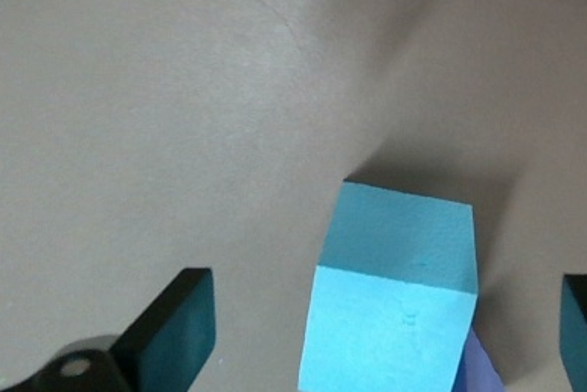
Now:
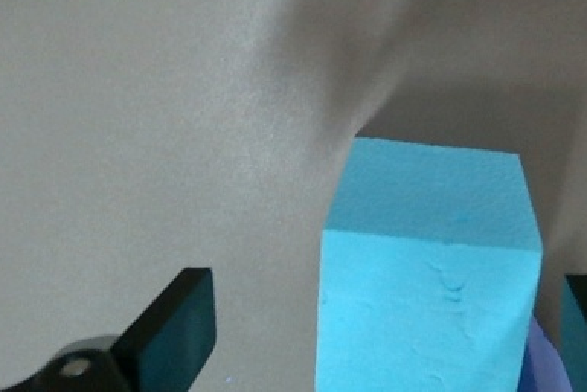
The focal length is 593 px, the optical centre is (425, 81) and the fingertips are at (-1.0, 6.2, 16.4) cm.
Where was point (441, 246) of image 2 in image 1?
[403, 284]
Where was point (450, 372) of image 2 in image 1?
[402, 375]
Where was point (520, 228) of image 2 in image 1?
[464, 273]
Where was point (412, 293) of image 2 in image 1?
[379, 316]
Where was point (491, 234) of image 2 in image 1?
[441, 276]
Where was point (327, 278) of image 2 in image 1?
[315, 300]
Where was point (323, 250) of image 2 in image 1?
[315, 279]
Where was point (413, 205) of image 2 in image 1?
[385, 248]
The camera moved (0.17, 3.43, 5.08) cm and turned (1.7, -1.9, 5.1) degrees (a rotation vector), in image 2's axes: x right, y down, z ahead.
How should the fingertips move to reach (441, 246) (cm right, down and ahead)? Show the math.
Same point in image 1: (403, 284)
Lens distortion: small
Corrected for the turn = (403, 284) rotated by (-1.7, 1.9, -5.1) degrees = (442, 304)
Parallax in y = 304 - 246 = 58 px
Pixels from centre = 304 - 81 = 223 px
Depth = (focal length × move down - pixels from centre × move ahead) / parallax = (593 × 3.43 - 223 × 5.08) / 58 = (2033.99 - 1132.84) / 58 = 901.15 / 58 = 15.5 cm
Right of the camera = (x - centre x) × depth / focal length = (441 - 425) × 15.5 / 593 = 0.4 cm
Down from the camera = (y - centre y) × depth / focal length = (246 - 81) × 15.5 / 593 = 4.3 cm
From the fingertips = (right, down, depth) - fingertips = (0.4, 4.3, 15.5) - (-1.0, 6.2, 16.4) = (1.4, -1.9, -0.9) cm
Between the fingers? no
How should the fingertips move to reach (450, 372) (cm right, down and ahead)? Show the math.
Same point in image 1: (402, 375)
Lens distortion: small
Corrected for the turn = (402, 375) rotated by (-1.7, 1.9, -5.1) degrees = (449, 397)
Parallax in y = 397 - 372 = 25 px
Pixels from centre = 397 - 81 = 316 px
Depth = (focal length × move down - pixels from centre × move ahead) / parallax = (593 × 3.43 - 316 × 5.08) / 25 = (2033.99 - 1605.28) / 25 = 428.71 / 25 = 17.1 cm
Right of the camera = (x - centre x) × depth / focal length = (450 - 425) × 17.1 / 593 = 0.7 cm
Down from the camera = (y - centre y) × depth / focal length = (372 - 81) × 17.1 / 593 = 8.4 cm
From the fingertips = (right, down, depth) - fingertips = (0.7, 8.4, 17.1) - (-1.0, 6.2, 16.4) = (1.7, 2.2, 0.7) cm
Between the fingers? no
